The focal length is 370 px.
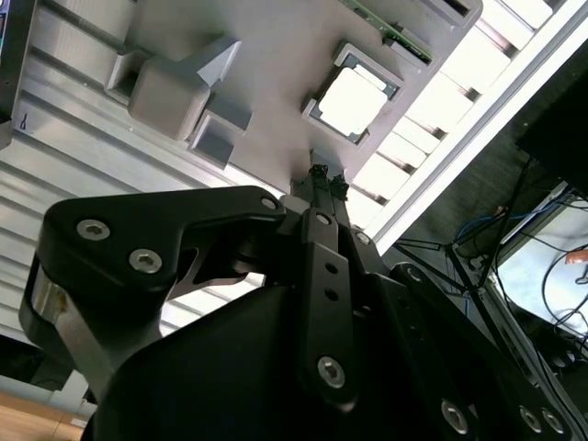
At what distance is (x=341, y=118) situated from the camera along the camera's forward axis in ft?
0.955

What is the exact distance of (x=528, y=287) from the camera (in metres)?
1.350

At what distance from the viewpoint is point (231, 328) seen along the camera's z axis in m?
0.072

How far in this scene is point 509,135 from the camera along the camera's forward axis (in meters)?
1.181

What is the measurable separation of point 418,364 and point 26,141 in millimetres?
383

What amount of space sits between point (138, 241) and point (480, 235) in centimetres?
144.7

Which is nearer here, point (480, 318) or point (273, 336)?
point (273, 336)

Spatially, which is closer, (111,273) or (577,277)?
(111,273)

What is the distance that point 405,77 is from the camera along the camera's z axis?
28.6 cm

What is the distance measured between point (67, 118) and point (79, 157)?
0.036m

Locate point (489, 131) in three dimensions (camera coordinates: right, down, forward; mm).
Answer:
(172, -76, 316)

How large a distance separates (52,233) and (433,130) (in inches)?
12.29

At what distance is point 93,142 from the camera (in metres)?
0.328

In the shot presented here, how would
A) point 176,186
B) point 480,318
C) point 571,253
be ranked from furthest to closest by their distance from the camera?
point 571,253
point 480,318
point 176,186

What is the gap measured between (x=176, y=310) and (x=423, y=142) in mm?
334

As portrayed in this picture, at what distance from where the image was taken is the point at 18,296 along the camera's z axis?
0.431 meters

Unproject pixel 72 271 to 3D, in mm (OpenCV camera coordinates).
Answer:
(-43, 10, 71)

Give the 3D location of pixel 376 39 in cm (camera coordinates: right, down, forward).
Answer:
(6.3, -13.5, 27.2)

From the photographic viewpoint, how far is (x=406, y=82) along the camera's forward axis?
0.288m

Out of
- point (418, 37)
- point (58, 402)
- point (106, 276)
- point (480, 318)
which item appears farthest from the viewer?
point (480, 318)

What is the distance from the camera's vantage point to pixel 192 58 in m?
0.184

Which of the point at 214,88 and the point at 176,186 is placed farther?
the point at 176,186

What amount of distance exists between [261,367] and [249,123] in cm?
26.8
